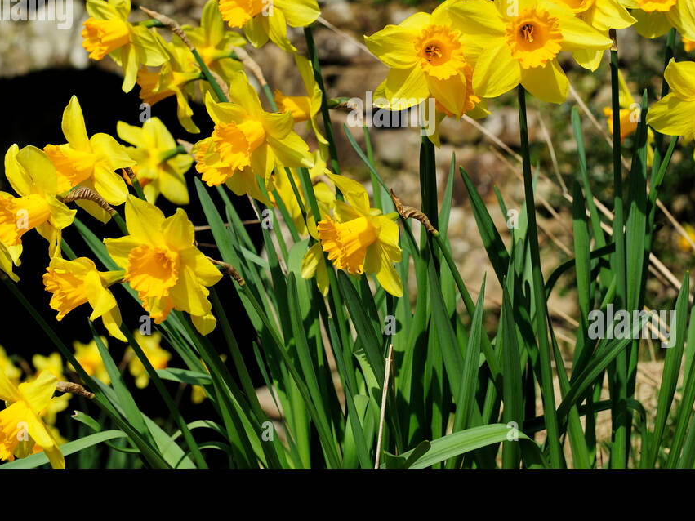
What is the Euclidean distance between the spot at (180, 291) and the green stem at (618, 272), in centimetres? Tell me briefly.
The spot at (180, 291) and the green stem at (618, 272) are 26.8 cm apart.
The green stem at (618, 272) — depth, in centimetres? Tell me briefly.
From where the picture was taken, the green stem at (618, 272) is about 69.7 cm away.
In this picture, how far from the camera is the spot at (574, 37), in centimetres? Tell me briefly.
The distance from the camera to the spot at (574, 37) is 62.5 cm.
